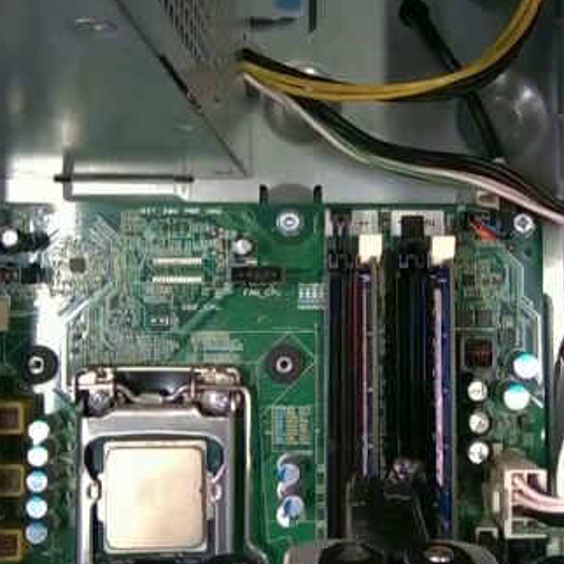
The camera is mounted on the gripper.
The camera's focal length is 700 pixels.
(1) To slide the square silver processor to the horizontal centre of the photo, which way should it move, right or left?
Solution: right
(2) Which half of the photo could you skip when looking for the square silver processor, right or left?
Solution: right
